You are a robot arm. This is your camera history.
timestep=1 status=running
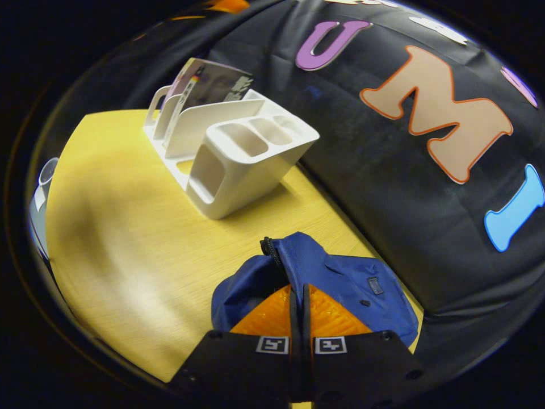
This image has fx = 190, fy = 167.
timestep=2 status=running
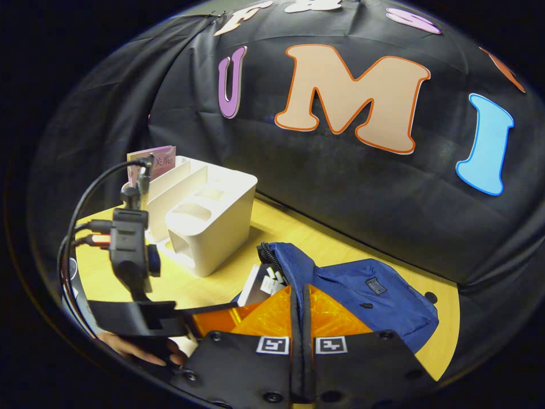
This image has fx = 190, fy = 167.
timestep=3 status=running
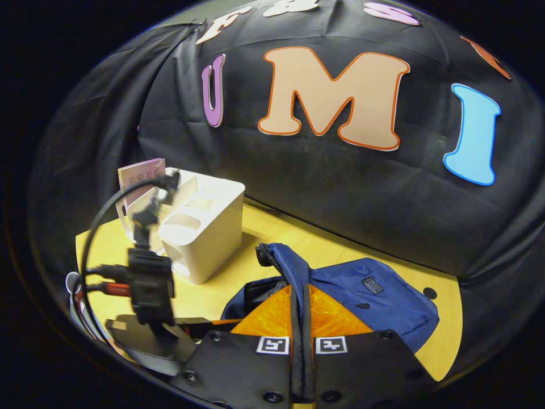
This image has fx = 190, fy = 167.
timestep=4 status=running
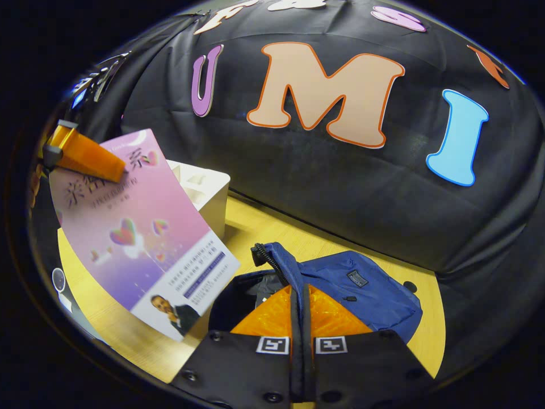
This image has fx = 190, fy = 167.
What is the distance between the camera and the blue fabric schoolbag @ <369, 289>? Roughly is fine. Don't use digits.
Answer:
thirty-one centimetres
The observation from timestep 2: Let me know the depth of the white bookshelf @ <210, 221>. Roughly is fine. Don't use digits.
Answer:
thirty-two centimetres
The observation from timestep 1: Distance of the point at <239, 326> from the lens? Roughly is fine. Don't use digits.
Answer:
eight centimetres
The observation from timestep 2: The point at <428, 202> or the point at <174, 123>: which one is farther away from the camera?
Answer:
the point at <174, 123>
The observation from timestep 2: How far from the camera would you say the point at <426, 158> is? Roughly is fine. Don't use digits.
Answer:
twenty-eight centimetres
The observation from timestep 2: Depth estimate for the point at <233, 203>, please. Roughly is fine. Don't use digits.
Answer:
thirty-seven centimetres
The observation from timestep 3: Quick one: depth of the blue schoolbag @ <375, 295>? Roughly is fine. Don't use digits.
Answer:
twenty-nine centimetres
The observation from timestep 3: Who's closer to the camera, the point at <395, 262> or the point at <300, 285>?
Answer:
the point at <300, 285>
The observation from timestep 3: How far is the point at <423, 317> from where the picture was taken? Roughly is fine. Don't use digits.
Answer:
nineteen centimetres
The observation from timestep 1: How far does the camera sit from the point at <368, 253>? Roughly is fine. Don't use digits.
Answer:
forty-six centimetres
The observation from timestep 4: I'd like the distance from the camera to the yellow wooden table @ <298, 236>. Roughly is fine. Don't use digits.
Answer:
fifty-three centimetres
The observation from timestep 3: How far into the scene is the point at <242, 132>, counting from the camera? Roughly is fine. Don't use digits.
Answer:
fifty-three centimetres
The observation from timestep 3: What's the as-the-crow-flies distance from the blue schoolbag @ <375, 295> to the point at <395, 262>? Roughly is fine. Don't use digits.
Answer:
twenty-two centimetres
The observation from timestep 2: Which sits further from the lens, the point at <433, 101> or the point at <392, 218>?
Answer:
the point at <392, 218>
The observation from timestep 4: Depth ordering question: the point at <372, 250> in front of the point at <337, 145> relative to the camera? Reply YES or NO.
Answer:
NO
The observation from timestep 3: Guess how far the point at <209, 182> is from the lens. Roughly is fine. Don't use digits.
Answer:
fifty centimetres
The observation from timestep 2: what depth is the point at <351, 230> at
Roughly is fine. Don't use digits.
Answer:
fifty centimetres
